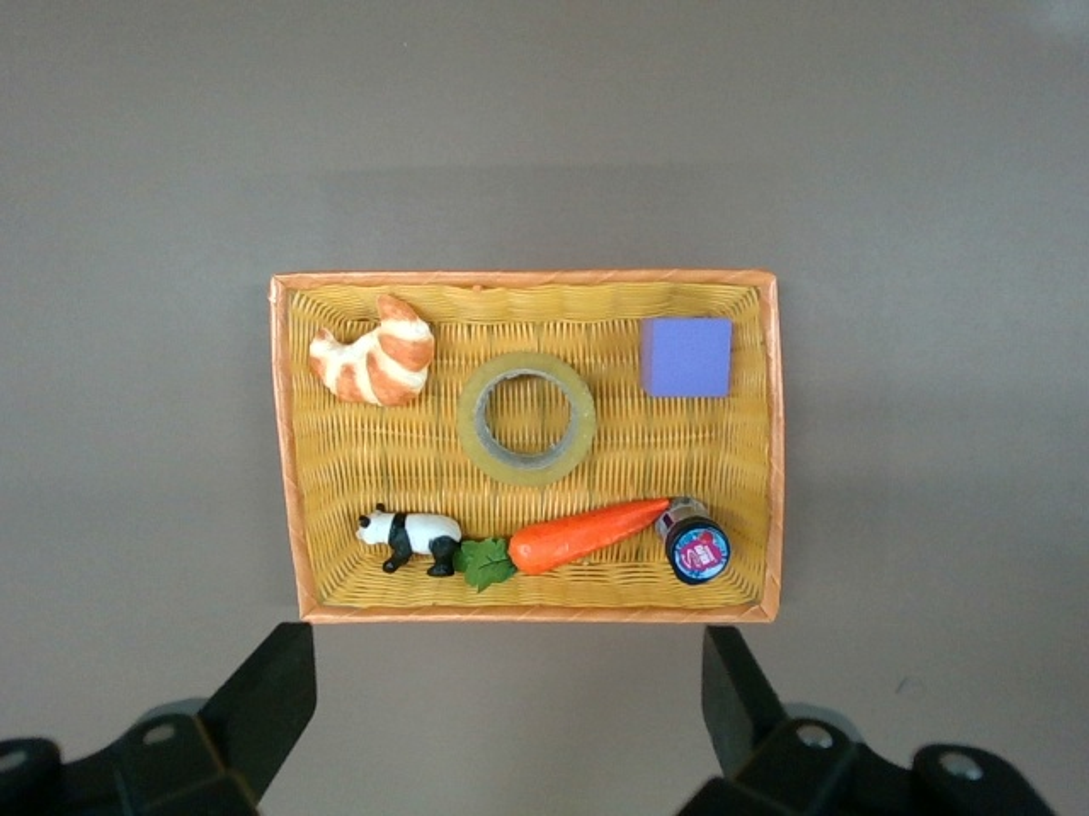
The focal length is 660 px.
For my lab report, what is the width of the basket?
Around 0.278 m
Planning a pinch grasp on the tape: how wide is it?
Around 0.112 m
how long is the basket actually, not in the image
Around 0.397 m
